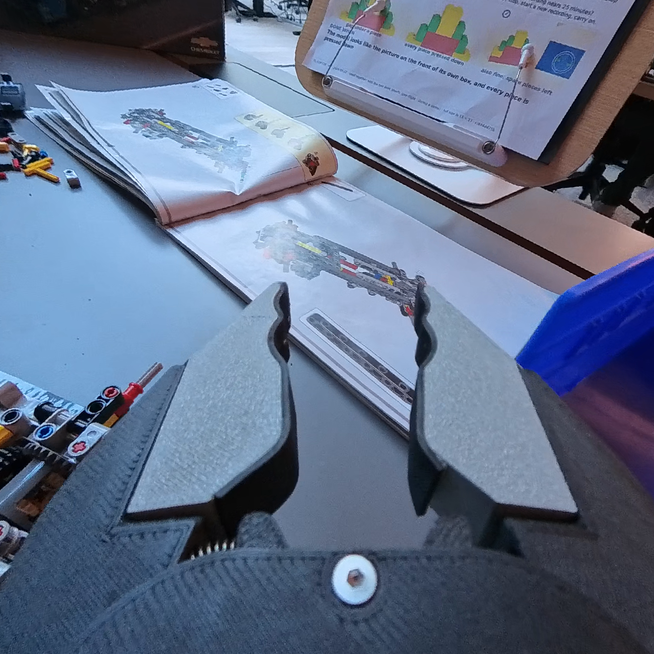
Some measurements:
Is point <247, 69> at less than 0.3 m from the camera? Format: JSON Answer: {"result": false}
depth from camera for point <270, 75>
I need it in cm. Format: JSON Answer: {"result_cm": 66.5}
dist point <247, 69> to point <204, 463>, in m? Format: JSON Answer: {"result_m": 0.771}
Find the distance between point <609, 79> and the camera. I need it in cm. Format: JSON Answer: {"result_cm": 29.2}
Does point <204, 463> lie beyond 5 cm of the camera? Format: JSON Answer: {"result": true}
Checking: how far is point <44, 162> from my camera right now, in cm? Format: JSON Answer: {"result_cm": 34.4}
